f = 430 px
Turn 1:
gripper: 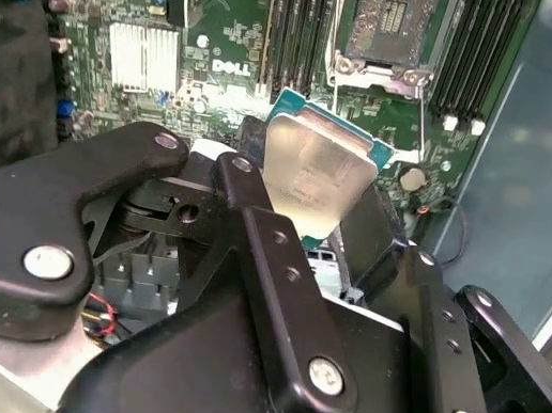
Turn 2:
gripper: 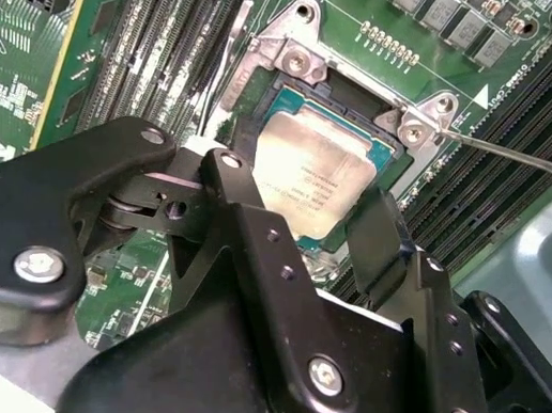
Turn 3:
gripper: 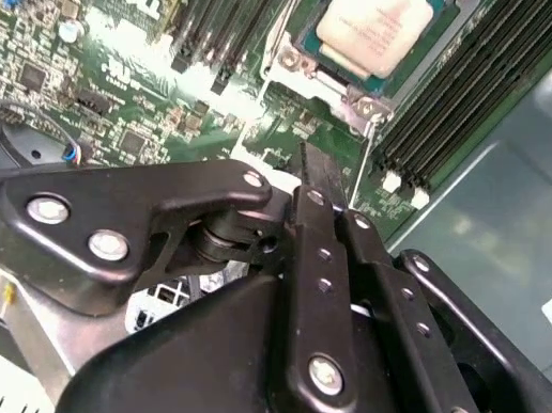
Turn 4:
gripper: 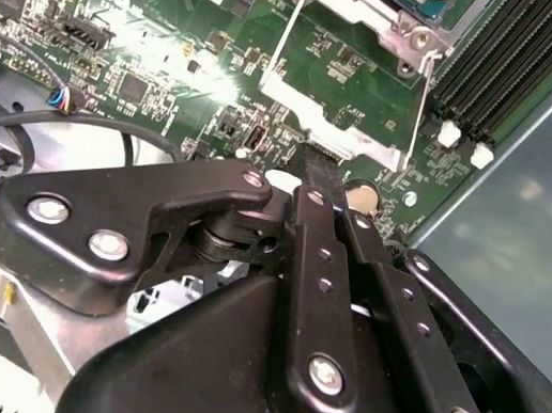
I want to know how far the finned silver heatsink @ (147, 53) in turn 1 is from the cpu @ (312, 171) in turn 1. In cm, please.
19.0 cm
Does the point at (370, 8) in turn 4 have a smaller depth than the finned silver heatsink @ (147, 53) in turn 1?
yes
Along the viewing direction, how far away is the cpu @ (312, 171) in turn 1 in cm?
14.6 cm
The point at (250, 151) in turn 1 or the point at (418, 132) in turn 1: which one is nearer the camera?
the point at (250, 151) in turn 1
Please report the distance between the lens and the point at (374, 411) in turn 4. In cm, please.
6.9 cm
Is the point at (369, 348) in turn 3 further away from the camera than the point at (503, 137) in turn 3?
no
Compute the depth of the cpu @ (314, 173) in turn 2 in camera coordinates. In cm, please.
14.9 cm
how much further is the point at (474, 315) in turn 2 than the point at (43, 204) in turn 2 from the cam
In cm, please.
4.0 cm
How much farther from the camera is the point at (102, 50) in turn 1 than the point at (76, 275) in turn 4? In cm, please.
22.3 cm
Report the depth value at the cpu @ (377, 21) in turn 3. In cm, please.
19.2 cm
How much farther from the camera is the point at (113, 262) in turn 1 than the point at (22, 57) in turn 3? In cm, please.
8.3 cm
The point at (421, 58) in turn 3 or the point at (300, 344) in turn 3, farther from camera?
the point at (421, 58) in turn 3
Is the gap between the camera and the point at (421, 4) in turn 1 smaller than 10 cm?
no
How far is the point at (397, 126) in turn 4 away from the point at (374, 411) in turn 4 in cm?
15.7 cm
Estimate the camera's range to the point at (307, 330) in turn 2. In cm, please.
6.8 cm
